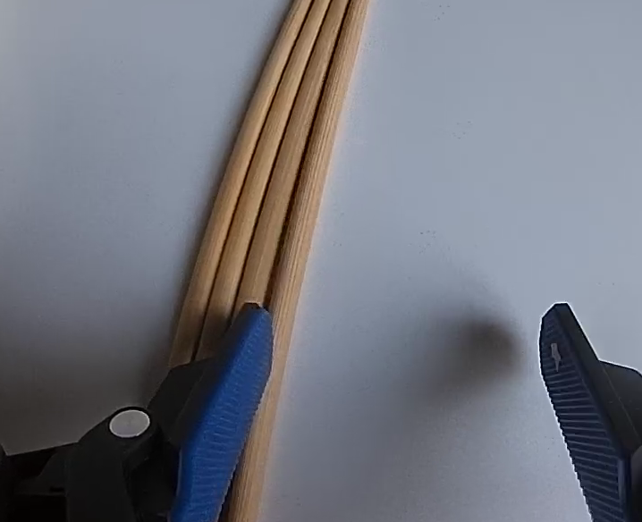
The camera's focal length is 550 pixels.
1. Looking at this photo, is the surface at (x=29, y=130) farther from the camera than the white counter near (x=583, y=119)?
yep
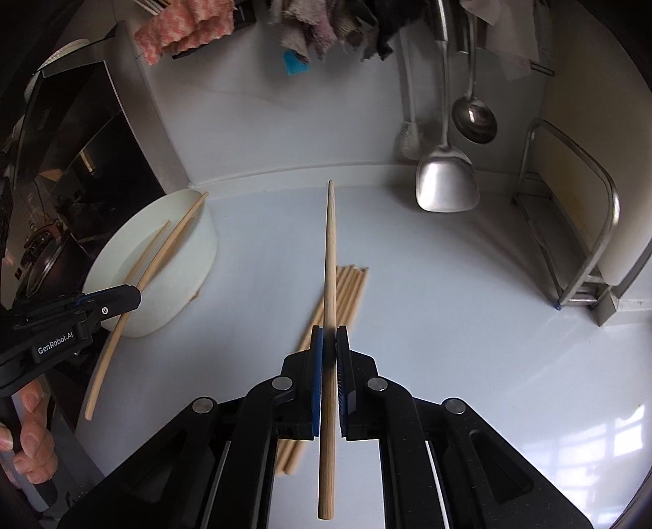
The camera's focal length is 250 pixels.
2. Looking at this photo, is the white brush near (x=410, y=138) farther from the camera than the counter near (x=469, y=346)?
yep
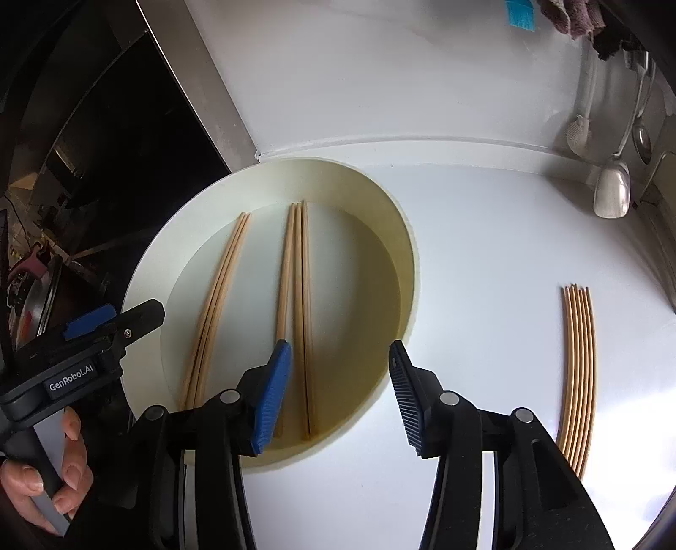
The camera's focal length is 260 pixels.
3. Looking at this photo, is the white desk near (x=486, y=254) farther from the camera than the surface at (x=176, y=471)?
yep
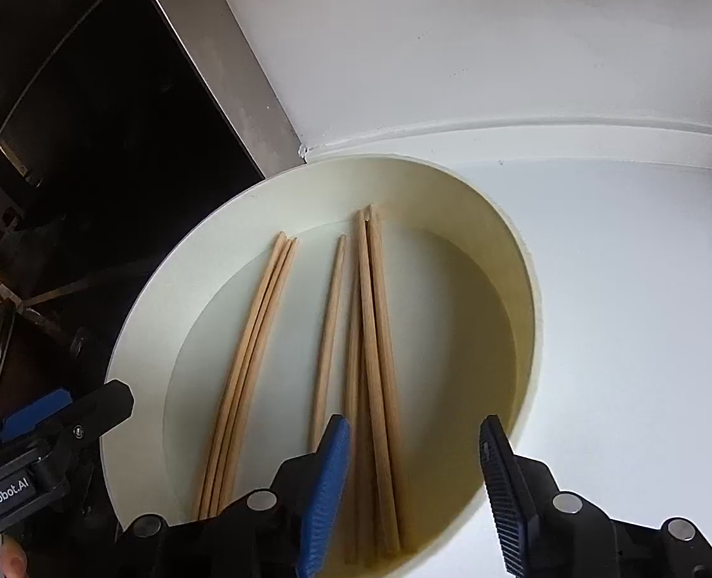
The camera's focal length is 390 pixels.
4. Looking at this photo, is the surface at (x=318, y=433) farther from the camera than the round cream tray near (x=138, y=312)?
nope
